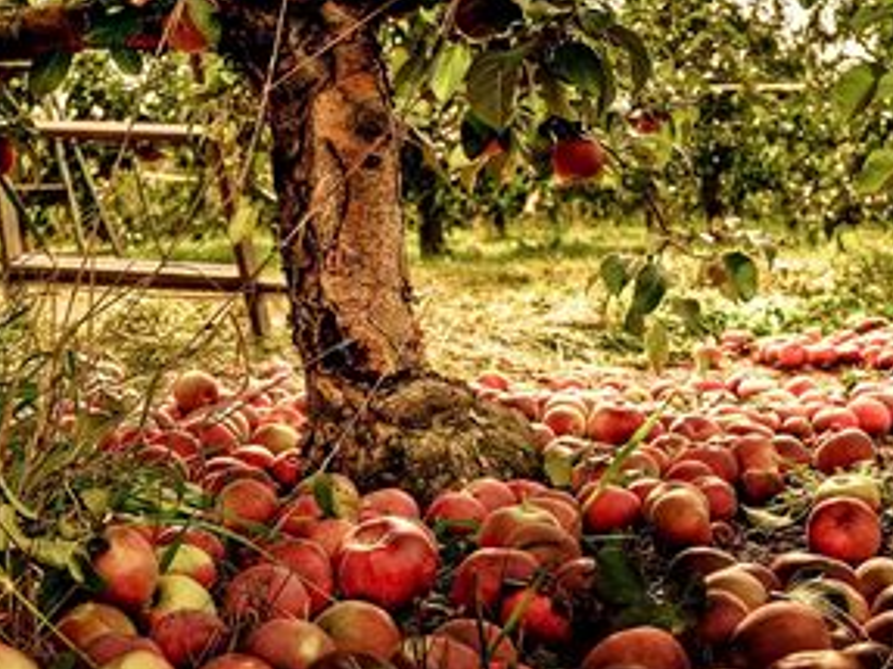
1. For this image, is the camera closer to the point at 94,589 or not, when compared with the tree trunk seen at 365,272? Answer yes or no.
Yes
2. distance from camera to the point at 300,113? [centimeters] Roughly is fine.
185
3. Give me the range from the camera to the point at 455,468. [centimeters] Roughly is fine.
187
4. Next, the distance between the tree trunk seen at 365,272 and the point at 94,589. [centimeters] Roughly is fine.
59
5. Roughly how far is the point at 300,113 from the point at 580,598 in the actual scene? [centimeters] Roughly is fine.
66
